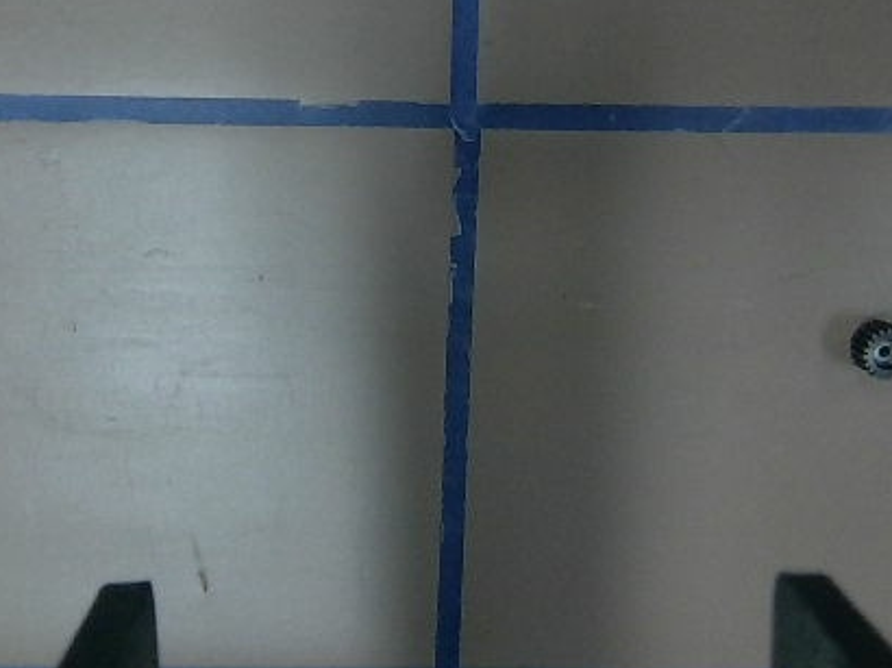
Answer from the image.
gripper has to go left to reach the small black bearing gear at <880, 347>? (yes/no) No.
how far till the fingertips are even with the small black bearing gear at <880, 347>
Tell me briefly. Roughly 243 mm.
